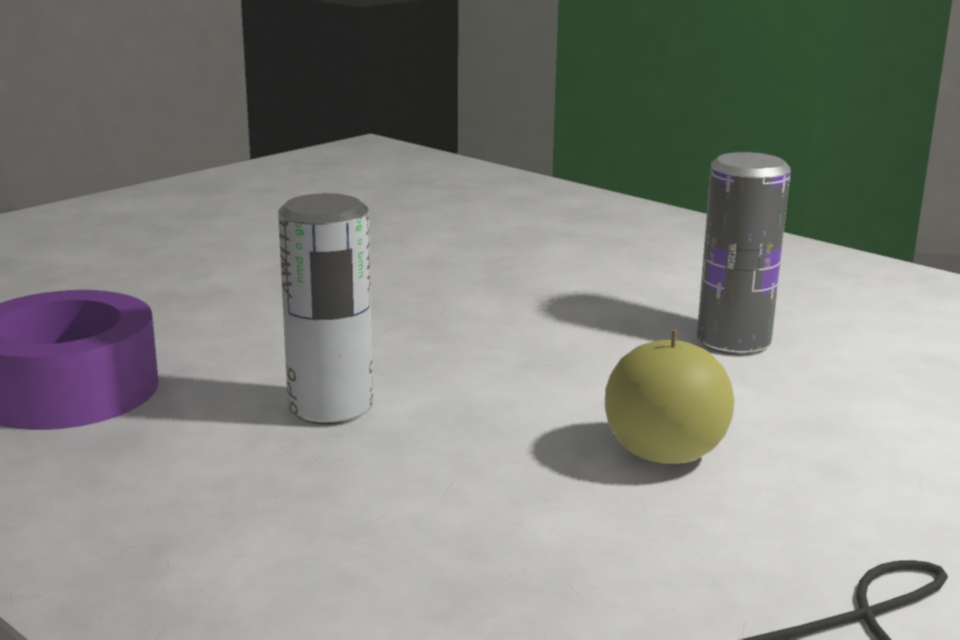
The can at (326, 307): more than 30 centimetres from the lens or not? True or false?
true
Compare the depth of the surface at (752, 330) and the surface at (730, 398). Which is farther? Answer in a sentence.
The surface at (752, 330) is further away.
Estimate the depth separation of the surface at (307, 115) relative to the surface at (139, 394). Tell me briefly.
268.8 centimetres more distance.
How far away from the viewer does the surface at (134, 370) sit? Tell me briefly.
Somewhere near 76.2 centimetres.
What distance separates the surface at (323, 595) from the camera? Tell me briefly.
Estimated at 58.4 centimetres.
